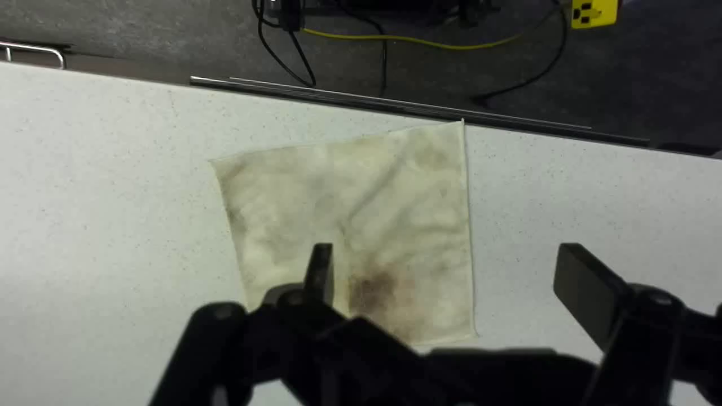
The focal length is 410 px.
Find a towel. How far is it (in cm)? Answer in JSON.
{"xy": [361, 197], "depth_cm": 49.0}
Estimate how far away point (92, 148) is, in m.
0.475
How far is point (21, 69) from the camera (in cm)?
44.5
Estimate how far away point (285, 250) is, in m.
0.514
